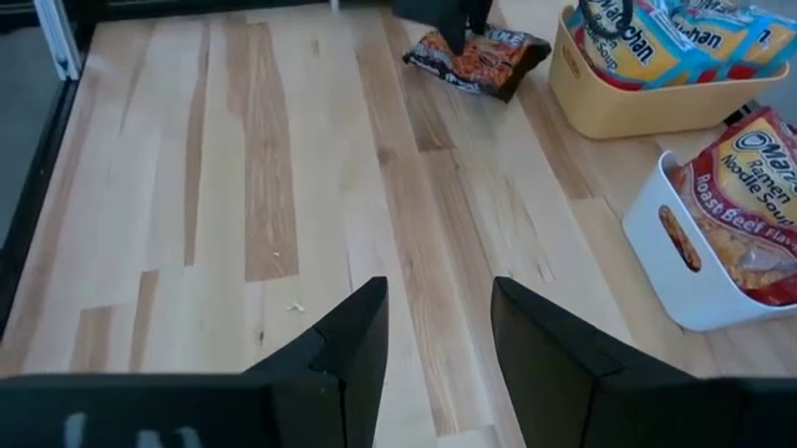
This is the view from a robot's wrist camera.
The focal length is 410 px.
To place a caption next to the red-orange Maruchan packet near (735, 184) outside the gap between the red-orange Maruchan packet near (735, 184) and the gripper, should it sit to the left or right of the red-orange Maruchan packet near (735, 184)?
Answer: Right.
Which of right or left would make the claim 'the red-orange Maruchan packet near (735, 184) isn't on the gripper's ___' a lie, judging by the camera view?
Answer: Right.
